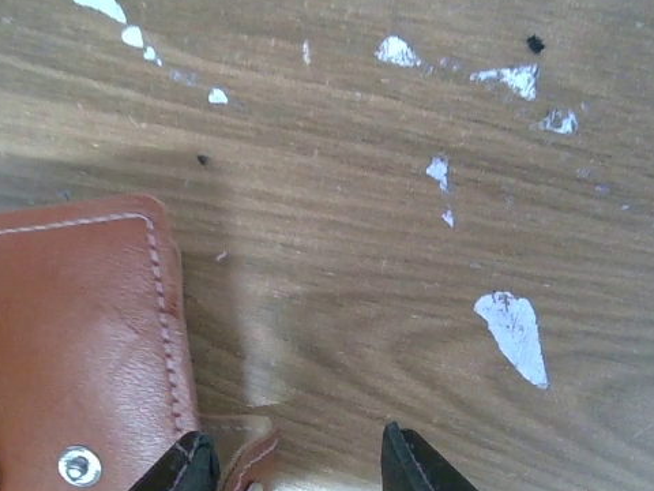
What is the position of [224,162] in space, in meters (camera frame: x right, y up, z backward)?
(-0.023, 0.018, -0.116)

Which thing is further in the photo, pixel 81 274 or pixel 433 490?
pixel 81 274

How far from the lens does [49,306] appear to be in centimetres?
10.0

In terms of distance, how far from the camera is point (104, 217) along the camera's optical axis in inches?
3.85

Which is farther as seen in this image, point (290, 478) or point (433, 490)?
point (290, 478)

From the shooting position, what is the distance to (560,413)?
0.112 meters

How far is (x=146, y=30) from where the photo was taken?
0.383 ft

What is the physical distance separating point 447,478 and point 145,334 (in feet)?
0.197

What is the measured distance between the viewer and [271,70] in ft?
0.377

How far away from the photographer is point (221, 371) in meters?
0.118

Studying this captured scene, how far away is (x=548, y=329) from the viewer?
112 millimetres

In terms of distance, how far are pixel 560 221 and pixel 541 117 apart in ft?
0.070

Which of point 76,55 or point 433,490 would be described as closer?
point 433,490

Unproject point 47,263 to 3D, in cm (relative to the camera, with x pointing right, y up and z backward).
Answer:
(-5.4, -0.4, -9.9)

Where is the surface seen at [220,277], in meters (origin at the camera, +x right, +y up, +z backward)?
(-0.024, -0.007, -0.117)

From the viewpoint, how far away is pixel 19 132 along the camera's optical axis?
0.120 metres

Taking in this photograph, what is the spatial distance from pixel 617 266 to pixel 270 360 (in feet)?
0.245

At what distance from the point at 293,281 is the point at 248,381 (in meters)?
0.025

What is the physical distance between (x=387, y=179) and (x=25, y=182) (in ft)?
0.272

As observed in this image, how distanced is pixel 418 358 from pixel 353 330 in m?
0.015

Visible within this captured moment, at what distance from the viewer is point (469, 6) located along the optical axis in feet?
0.365
